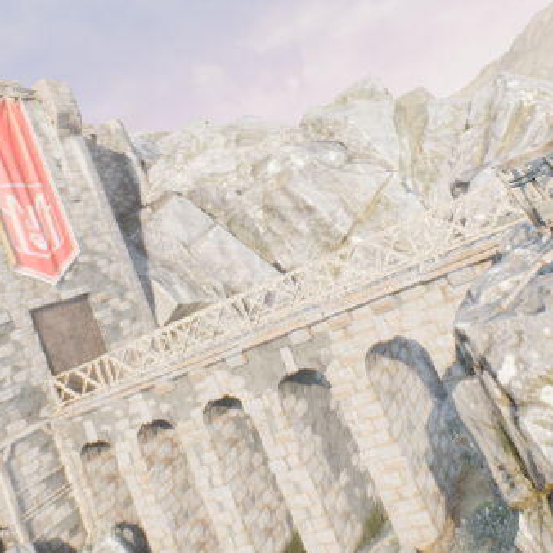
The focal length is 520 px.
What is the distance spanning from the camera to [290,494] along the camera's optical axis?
17.0 metres

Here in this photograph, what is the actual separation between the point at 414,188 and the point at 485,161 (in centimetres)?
452

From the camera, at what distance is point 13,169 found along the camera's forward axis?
2268 cm

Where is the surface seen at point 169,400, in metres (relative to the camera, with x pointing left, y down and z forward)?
(3.46, 3.84, 18.52)

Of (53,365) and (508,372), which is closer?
(508,372)

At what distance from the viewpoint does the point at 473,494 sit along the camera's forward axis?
619 inches

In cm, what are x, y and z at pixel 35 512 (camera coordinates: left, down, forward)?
(796, 757, 1976)

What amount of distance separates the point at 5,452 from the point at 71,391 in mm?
2554

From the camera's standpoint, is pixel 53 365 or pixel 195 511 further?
pixel 53 365

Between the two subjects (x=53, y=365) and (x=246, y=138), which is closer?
(x=53, y=365)

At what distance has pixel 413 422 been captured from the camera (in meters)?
16.4

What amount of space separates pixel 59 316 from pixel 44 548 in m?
8.05

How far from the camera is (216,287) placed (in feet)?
98.2

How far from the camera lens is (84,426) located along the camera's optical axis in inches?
814

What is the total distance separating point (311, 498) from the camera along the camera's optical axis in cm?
1670

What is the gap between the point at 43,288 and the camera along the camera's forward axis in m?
22.5

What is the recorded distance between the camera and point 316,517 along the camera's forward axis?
16.8m

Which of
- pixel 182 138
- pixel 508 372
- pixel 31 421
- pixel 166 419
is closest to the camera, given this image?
pixel 508 372

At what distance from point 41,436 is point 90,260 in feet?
24.9

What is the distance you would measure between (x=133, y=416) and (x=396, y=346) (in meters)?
9.31

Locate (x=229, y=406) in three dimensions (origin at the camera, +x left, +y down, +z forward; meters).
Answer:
(1.53, 4.25, 19.32)

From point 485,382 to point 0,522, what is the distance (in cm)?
1932

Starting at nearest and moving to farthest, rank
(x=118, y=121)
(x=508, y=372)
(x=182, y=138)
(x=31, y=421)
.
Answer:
(x=508, y=372) → (x=31, y=421) → (x=118, y=121) → (x=182, y=138)
